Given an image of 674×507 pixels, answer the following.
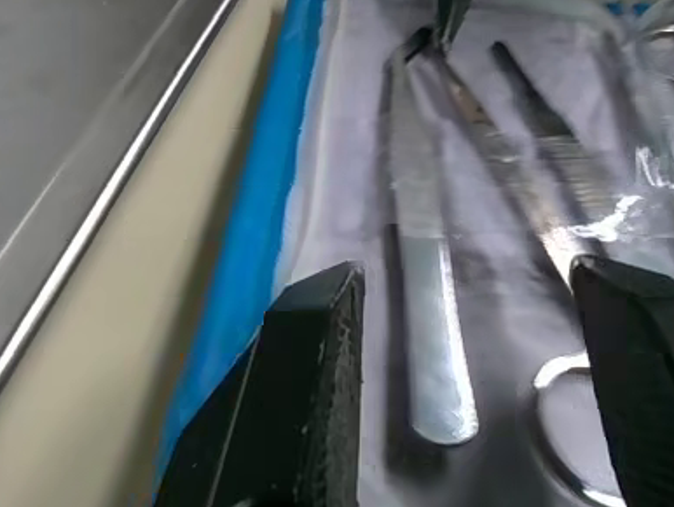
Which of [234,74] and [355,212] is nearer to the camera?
[355,212]

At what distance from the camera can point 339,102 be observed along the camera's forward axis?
0.17 meters

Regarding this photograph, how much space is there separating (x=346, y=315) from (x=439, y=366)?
4.0 centimetres

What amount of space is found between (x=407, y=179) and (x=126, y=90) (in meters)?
0.06

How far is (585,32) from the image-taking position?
18.1cm

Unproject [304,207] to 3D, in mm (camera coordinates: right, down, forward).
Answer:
(-6, -10, 144)

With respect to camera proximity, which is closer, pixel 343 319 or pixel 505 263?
pixel 343 319

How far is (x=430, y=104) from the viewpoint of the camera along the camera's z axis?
165 mm

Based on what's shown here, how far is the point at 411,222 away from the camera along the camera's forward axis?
0.465ft

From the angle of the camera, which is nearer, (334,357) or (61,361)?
(334,357)

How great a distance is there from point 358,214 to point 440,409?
4.7 cm

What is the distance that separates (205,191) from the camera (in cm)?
15.7

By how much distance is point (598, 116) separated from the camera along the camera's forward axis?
15.9cm

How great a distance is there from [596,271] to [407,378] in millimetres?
41

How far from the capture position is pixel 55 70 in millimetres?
192

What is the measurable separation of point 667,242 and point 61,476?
0.395 feet

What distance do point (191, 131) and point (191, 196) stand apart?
2.3 centimetres

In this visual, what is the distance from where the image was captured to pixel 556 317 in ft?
0.41

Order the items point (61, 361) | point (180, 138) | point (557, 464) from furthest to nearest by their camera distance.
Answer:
point (180, 138) > point (61, 361) > point (557, 464)

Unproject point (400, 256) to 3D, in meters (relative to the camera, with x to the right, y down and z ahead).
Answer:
(0.013, 0.000, 0.136)

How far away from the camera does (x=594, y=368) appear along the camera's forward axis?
94 mm

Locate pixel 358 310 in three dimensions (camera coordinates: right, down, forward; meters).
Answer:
(0.003, 0.008, 0.102)

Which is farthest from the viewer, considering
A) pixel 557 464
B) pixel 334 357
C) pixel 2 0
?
pixel 2 0
